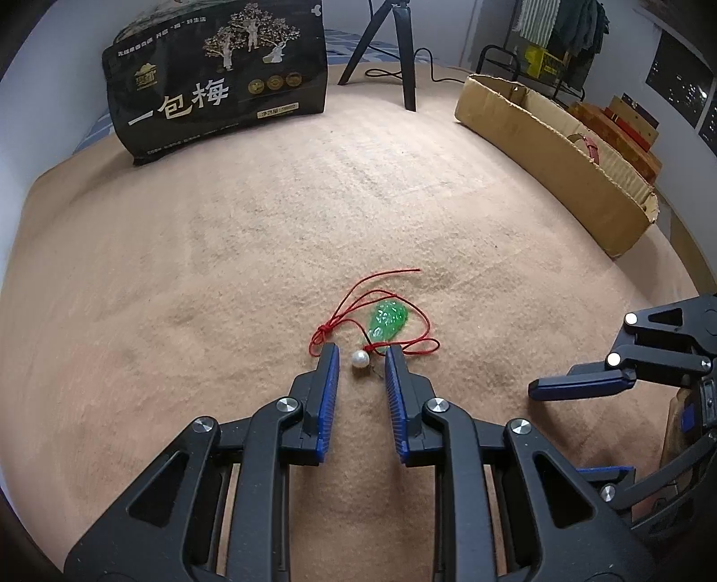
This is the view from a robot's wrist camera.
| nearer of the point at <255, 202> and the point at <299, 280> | point at <299, 280> |
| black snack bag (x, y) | <220, 81> |
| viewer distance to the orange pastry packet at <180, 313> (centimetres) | Not in frame. |
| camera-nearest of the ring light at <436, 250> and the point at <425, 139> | Ring light not found. |
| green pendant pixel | <388, 319> |
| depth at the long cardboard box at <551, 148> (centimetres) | 19.3 |
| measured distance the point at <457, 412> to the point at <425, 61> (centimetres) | 82.4 |
